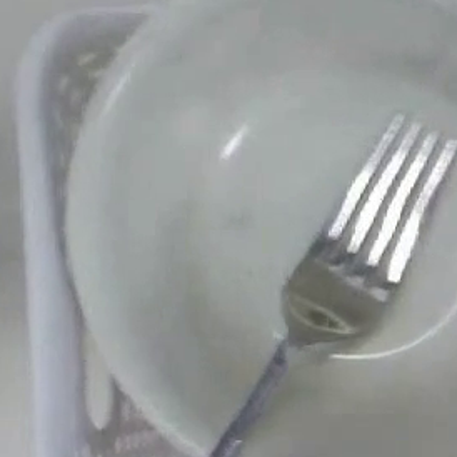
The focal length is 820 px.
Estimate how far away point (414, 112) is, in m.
0.215
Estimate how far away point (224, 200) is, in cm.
22.5
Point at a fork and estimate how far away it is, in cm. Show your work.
Position in the image: (339, 292)
Edges: (289, 279), (371, 332)
Size in pixels = sqrt((371 - 289)^2 + (332 - 279)^2) = 98 px
Real size: about 2.7 cm
Distance from the camera = focal length * real size / size in pixels = 820 * 2.7 / 98 = 22.6 cm
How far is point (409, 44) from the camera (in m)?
0.198
